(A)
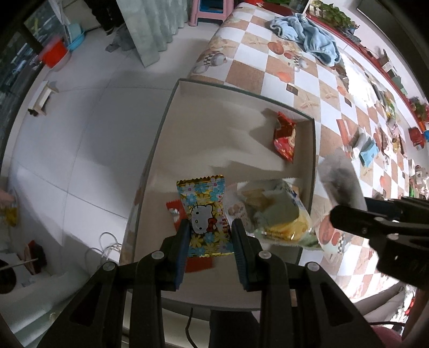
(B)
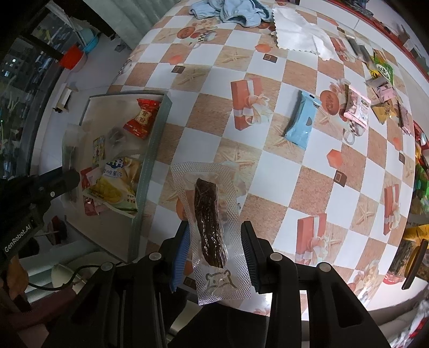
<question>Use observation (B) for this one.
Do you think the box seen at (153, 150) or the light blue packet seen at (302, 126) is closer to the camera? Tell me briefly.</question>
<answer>Should be the light blue packet.</answer>
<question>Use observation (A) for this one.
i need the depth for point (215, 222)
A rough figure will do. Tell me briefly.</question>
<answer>Roughly 12 cm.</answer>
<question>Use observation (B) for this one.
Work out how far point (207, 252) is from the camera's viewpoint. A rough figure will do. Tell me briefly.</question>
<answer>Estimated at 12 cm.</answer>
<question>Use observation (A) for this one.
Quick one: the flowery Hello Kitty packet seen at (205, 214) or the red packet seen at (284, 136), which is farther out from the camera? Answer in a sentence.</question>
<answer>I'd go with the red packet.</answer>
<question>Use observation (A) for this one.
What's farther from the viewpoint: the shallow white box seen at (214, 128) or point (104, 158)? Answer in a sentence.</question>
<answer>My answer is point (104, 158).</answer>
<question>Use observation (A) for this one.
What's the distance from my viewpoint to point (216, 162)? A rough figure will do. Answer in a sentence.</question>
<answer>It's 21 cm away.</answer>
